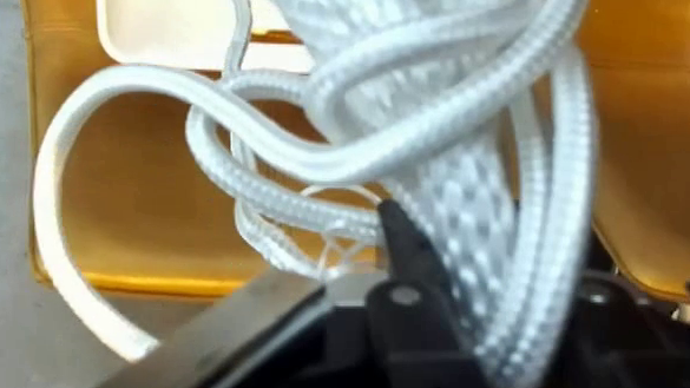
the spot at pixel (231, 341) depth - 11.5 centimeters
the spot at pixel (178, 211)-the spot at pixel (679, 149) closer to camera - the spot at pixel (178, 211)
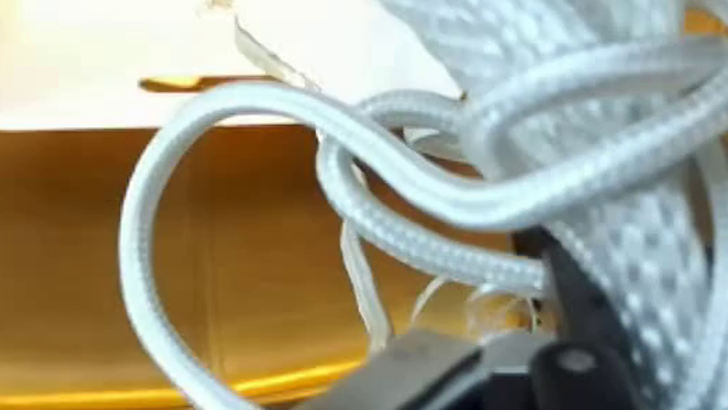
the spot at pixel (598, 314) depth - 14.0 centimeters
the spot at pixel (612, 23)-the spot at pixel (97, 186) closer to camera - the spot at pixel (612, 23)
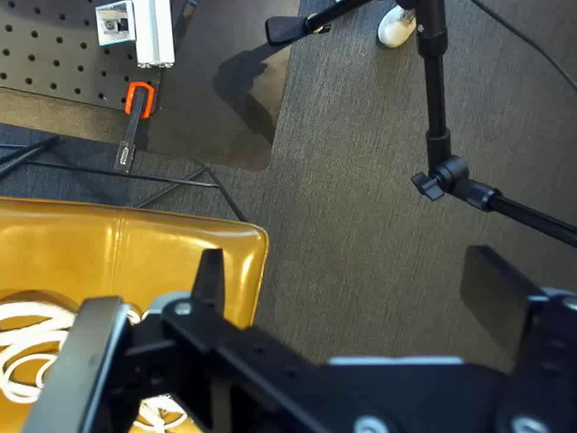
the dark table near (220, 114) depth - 55.8 centimeters
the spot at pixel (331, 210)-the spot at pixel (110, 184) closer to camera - the spot at pixel (110, 184)
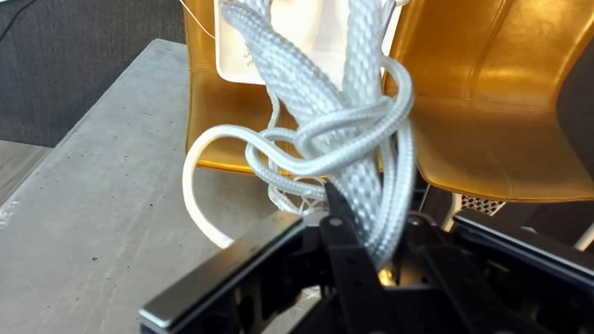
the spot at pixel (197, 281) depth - 9.4 centimeters
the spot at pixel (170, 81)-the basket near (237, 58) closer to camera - the basket near (237, 58)
